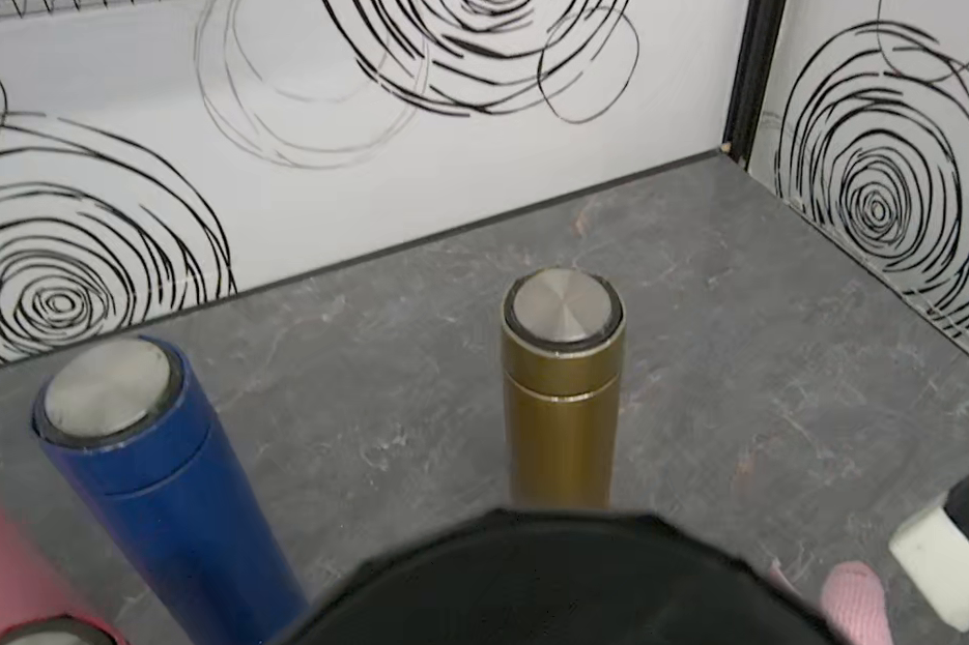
Q1. Do you know how wide the lid at pixel column 565, row 310 is in mm? Number only.
A1. 57

